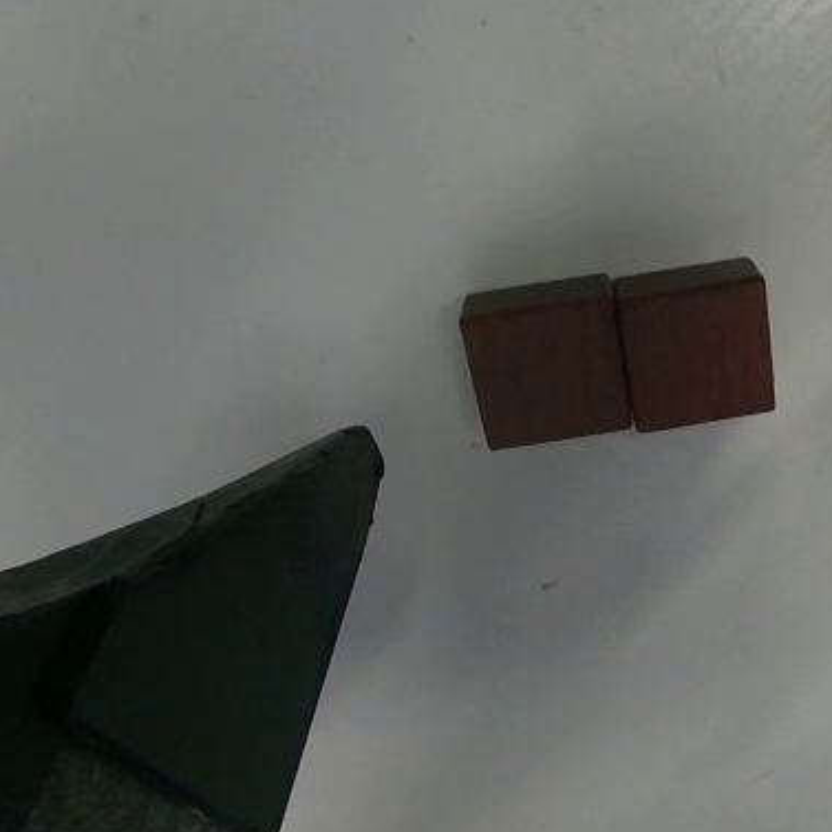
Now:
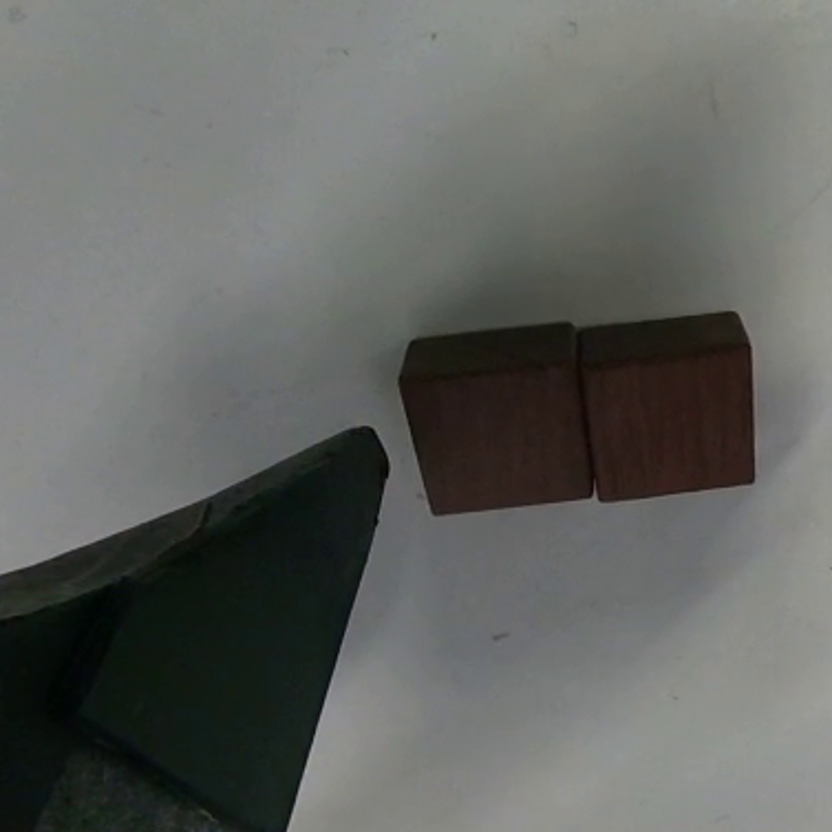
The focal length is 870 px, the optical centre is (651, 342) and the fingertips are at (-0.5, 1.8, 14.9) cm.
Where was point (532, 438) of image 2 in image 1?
[576, 371]
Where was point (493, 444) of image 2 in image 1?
[542, 378]
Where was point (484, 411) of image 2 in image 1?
[534, 346]
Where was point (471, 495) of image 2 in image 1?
[523, 429]
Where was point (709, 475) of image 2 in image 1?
[733, 404]
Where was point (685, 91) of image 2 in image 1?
[696, 62]
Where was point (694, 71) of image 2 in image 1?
[702, 45]
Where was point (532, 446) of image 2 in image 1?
[577, 379]
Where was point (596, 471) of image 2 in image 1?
[634, 402]
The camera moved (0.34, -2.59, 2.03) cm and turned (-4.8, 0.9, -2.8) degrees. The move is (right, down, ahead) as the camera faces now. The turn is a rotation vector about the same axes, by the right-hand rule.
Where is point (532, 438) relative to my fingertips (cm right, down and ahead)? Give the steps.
Same point in image 1: (576, 371)
Lens distortion: small
Corrected for the turn = (576, 371) rotated by (4.8, -0.9, 2.8) degrees = (563, 294)
Disparity in y = 294 - 438 = -144 px
Pixels from centre = 294 - 342 = -48 px
Depth = (focal length × move down - pixels from centre × move ahead) / disparity = (870 × (-2.59) - (-48) × 2.03) / (-144) = (-2253.3 - (-97.44)) / (-144) = -2155.86 / (-144) = 15.0 cm
Right of the camera = (x - centre x) × depth / focal length = (532 - 651) × 15.0 / 870 = -2.1 cm
Down from the camera = (y - centre y) × depth / focal length = (438 - 342) × 15.0 / 870 = 1.7 cm
From the fingertips = (right, down, depth) - fingertips = (-2.1, 1.7, 15.0) - (-0.5, 1.8, 14.9) = (-1.6, -0.1, 0.1) cm
If I closed now, would that point be between the fingertips? yes
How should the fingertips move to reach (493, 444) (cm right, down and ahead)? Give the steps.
Same point in image 1: (542, 378)
Lens distortion: small
Corrected for the turn = (542, 378) rotated by (4.8, -0.9, 2.8) degrees = (528, 299)
Disparity in y = 299 - 444 = -145 px
Pixels from centre = 299 - 342 = -43 px
Depth = (focal length × move down - pixels from centre × move ahead) / disparity = (870 × (-2.59) - (-43) × 2.03) / (-145) = (-2253.3 - (-87.29)) / (-145) = -2166.01 / (-145) = 14.9 cm
Right of the camera = (x - centre x) × depth / focal length = (493 - 651) × 14.9 / 870 = -2.7 cm
Down from the camera = (y - centre y) × depth / focal length = (444 - 342) × 14.9 / 870 = 1.7 cm
From the fingertips = (right, down, depth) - fingertips = (-2.7, 1.7, 14.9) - (-0.5, 1.8, 14.9) = (-2.2, -0.1, 0.0) cm
If I closed now, would that point be between the fingertips? maybe
